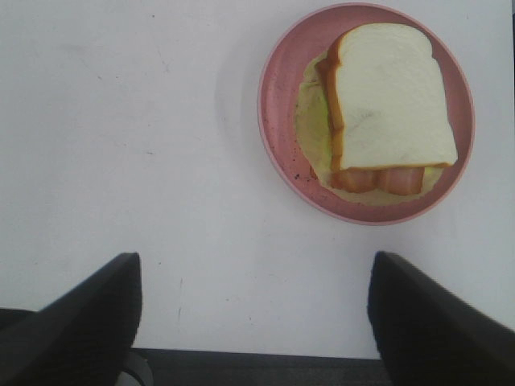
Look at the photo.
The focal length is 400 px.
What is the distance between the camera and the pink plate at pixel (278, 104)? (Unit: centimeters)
37.7 centimetres
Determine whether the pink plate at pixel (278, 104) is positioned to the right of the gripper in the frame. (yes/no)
yes
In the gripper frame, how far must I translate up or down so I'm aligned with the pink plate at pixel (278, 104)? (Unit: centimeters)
0.2 centimetres up
